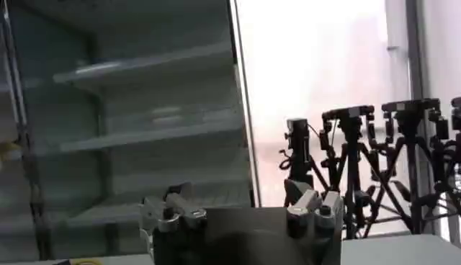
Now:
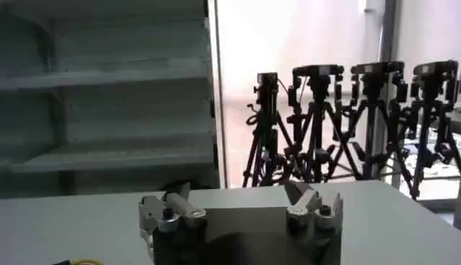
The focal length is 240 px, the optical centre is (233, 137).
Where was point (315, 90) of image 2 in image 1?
[346, 131]
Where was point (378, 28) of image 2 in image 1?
[404, 64]
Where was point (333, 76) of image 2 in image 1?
[363, 117]
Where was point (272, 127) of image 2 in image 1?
[307, 173]
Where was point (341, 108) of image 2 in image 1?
[376, 147]
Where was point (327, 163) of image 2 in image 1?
[368, 205]
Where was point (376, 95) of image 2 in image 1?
[413, 133]
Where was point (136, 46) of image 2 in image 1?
[173, 103]
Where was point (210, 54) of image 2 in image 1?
[243, 110]
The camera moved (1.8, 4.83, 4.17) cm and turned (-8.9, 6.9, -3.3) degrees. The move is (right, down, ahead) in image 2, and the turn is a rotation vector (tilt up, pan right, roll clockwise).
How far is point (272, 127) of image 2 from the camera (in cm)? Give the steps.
In image 1: (307, 173)
Lens distortion: small
Without the rotation = (307, 173) rotated by (8.9, -6.9, 3.3) degrees = (275, 138)
Disparity in y = 138 - 127 = 11 px
Pixels from centre = 138 - 137 = 1 px
Depth = (focal length · move down - pixels from centre · move ahead) / disparity = (240 · 4.83 - 1 · 4.17) / 11 = (1159.2 - 4.17) / 11 = 1155.03 / 11 = 105.0 cm
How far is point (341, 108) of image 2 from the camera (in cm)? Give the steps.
In image 1: (376, 147)
Lens distortion: small
Without the rotation = (376, 147) rotated by (8.9, -6.9, 3.3) degrees = (340, 117)
Disparity in y = 117 - 108 = 9 px, too small to triangulate
Depth by eye ≈ 125.3 cm
